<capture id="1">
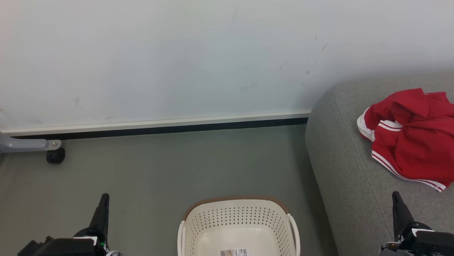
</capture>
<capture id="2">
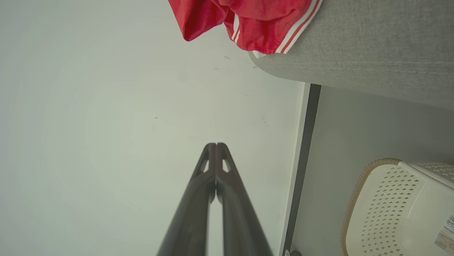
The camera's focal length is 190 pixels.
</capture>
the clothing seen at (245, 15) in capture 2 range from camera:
21 cm.
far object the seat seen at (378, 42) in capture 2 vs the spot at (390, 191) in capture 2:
The spot at (390, 191) in capture 2.
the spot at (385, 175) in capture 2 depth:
35 cm.
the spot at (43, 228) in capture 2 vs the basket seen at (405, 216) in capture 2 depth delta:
31 cm.
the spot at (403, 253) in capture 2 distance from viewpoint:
40 cm.
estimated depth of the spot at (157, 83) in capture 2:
60 cm.
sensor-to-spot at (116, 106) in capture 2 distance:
61 cm.
